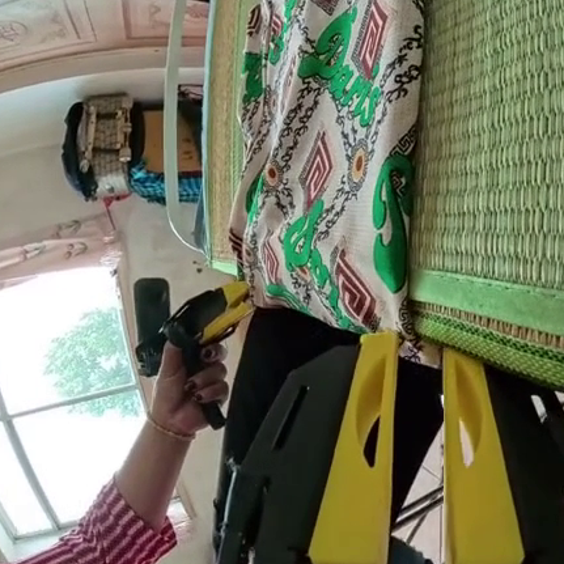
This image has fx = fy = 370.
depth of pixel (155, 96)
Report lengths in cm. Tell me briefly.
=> Approximately 182.8 centimeters.
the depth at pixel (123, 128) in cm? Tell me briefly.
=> Depth: 172.8 centimeters.
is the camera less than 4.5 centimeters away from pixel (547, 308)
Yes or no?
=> no
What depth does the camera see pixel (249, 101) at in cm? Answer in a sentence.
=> It's 33.8 centimeters away.
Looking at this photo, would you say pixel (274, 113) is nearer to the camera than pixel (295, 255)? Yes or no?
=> no
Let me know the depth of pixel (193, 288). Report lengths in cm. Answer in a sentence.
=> I'd estimate 249.3 centimeters.
